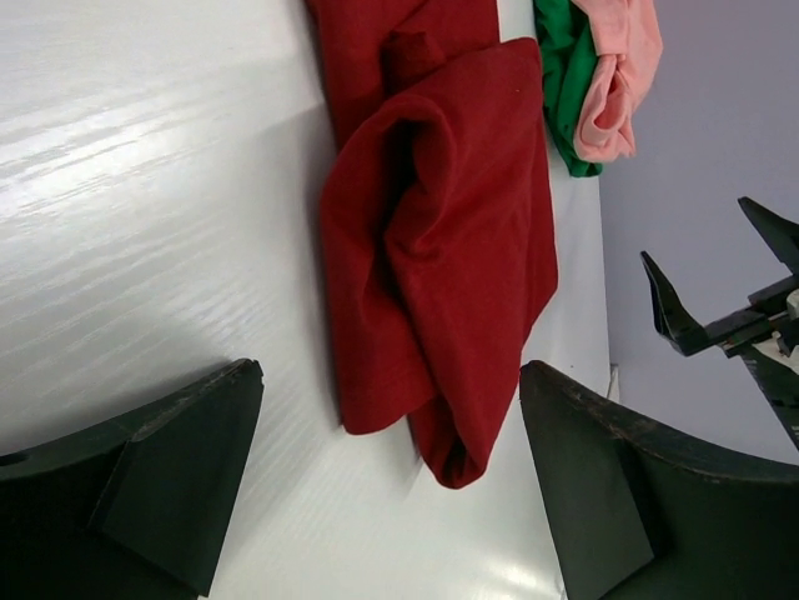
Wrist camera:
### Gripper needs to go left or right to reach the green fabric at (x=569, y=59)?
Going by the photo, right.

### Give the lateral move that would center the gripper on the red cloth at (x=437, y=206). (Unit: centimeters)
Something like 1.8 cm to the right.

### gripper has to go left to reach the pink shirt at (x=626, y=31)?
no

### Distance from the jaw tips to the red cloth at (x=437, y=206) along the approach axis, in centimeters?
Roughly 5.0 cm.

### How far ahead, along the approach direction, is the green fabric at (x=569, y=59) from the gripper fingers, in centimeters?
The green fabric at (x=569, y=59): 33.6 cm.

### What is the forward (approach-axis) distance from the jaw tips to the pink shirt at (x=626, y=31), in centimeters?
35.1 cm in the pointing direction.

